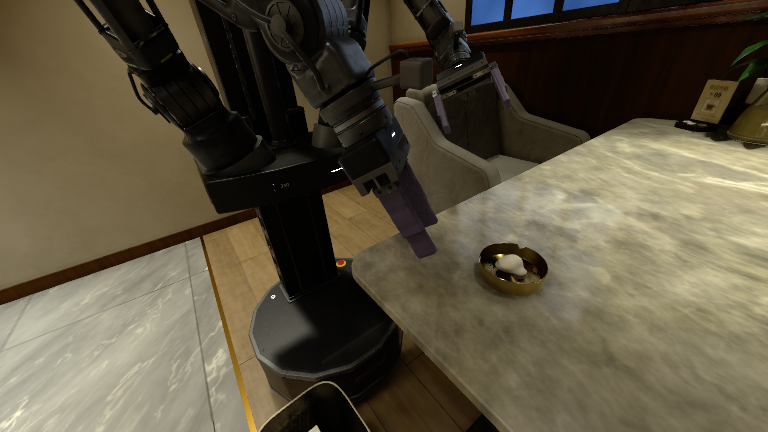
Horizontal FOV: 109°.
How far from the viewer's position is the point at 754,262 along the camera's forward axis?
1.488 feet

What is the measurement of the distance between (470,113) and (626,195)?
108.5 cm

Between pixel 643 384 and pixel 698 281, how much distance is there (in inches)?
9.67

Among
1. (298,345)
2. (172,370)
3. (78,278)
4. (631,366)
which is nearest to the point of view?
(631,366)

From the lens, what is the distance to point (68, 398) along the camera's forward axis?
1.112 meters

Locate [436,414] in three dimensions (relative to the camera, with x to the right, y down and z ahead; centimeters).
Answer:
(18.2, 68.8, 96.2)

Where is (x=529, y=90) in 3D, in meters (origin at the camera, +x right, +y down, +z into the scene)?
(0.869, -0.750, 1.659)

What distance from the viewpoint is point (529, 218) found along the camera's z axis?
0.618 meters

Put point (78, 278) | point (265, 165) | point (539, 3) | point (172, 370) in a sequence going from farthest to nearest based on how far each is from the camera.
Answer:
point (78, 278) > point (539, 3) > point (172, 370) > point (265, 165)

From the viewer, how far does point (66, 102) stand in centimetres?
149.5

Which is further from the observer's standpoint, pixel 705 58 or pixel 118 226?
pixel 118 226

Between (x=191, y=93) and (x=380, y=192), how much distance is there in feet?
1.594

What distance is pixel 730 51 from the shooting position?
1.039m

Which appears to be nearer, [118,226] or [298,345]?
[298,345]

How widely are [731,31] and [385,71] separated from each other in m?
2.075

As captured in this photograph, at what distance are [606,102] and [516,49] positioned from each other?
587 mm

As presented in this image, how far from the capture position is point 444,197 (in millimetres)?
1389

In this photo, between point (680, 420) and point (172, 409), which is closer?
point (680, 420)

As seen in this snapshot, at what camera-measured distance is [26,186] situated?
59.85 inches

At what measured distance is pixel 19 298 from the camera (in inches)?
65.25

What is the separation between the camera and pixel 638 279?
44.1 centimetres

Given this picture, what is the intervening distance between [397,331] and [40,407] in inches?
56.50

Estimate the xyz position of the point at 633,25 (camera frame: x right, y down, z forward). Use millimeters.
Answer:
(1088, -831, 1212)
